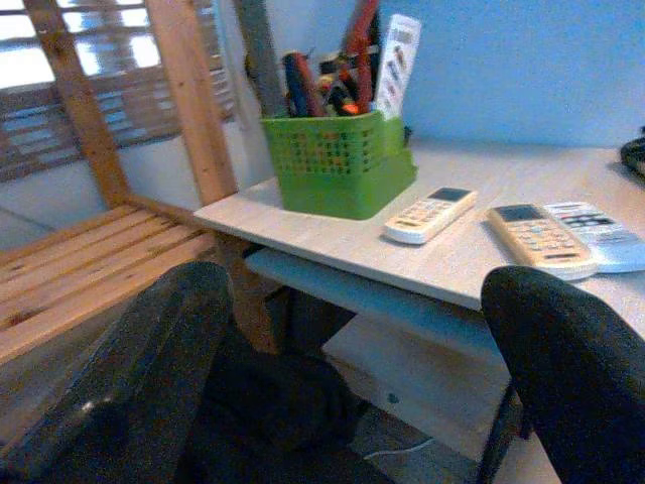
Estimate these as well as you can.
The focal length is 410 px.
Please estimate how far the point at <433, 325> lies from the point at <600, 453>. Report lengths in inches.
13.1in
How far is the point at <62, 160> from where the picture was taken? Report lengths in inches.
32.4in
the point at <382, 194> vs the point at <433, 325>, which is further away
the point at <382, 194>
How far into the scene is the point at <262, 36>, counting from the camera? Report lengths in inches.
17.1in
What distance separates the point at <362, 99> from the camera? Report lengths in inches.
16.9in
